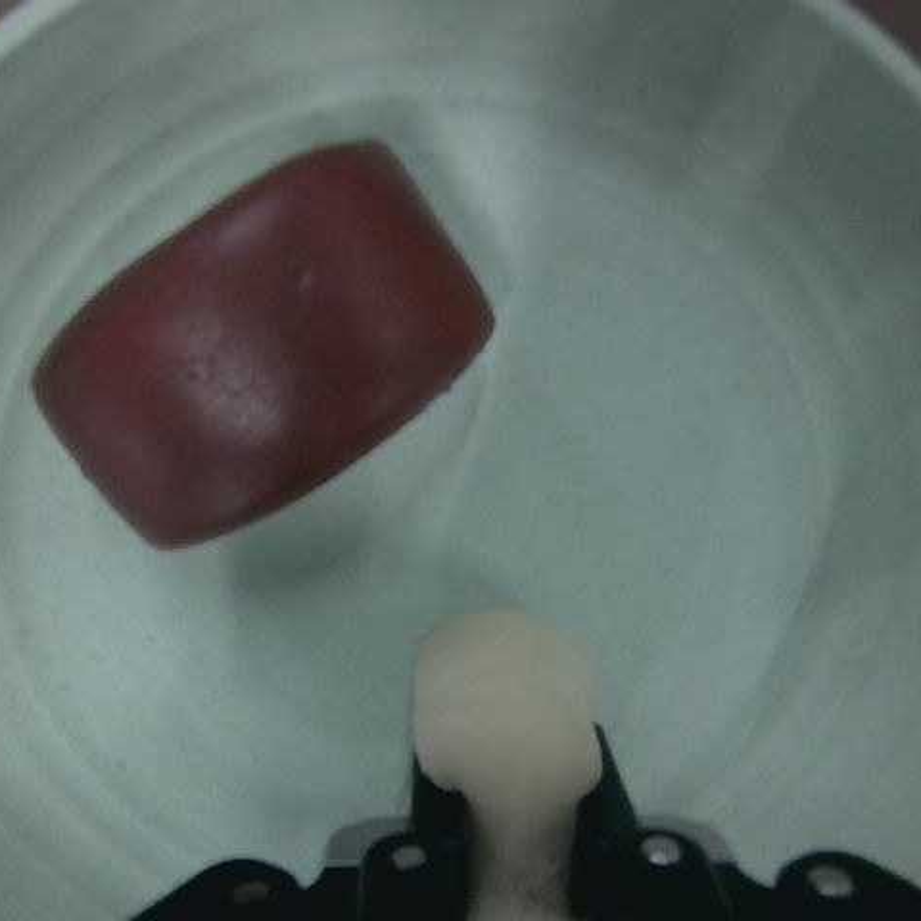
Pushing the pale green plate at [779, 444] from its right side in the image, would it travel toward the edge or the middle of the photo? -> the middle
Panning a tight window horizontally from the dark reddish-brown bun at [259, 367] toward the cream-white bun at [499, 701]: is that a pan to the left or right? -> right
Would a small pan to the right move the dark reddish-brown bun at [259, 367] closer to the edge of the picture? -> yes
